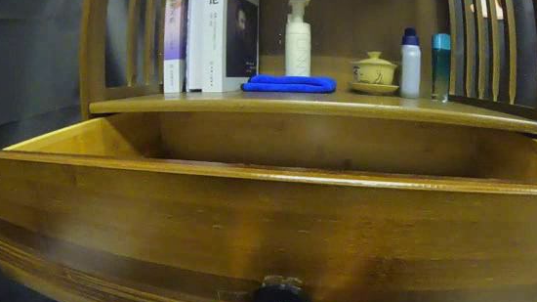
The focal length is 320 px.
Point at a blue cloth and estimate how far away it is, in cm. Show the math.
Location: (312, 85)
Endpoints: (246, 82), (335, 84)
Size in the image = sqrt((335 - 246)**2 + (84 - 82)**2) = 89 px
Real size ~ 14.0 cm
Depth = focal length * real size / size in the image = 320 * 14.0 / 89 = 50.3 cm
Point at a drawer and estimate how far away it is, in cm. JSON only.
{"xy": [465, 241], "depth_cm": 12.3}
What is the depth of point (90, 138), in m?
0.309
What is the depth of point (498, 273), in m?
0.126
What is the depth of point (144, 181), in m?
0.134
